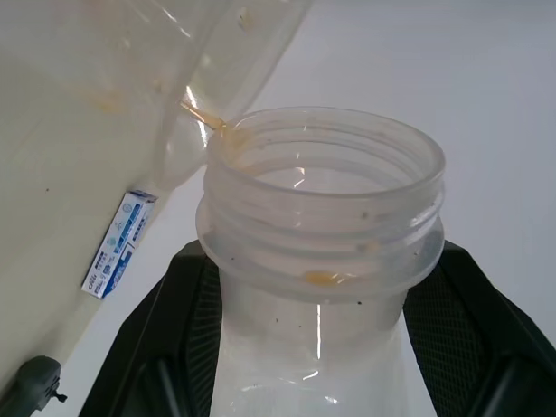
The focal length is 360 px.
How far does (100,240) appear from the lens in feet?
1.56

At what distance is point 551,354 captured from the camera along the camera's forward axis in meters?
0.06

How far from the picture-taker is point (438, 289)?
2.84 inches

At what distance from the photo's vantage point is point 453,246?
3.03 inches

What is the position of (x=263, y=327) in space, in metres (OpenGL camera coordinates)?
(-0.003, -0.028, -0.084)

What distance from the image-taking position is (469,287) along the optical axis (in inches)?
2.69

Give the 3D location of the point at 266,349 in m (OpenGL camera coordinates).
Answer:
(-0.003, -0.036, -0.091)

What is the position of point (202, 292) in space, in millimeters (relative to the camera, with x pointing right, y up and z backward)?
(-14, -16, -67)

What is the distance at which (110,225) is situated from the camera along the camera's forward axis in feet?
1.56

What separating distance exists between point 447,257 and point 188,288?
53 millimetres

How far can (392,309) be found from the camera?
8.3 centimetres

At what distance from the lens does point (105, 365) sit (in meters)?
0.06

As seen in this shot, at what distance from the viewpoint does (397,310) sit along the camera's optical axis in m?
0.09
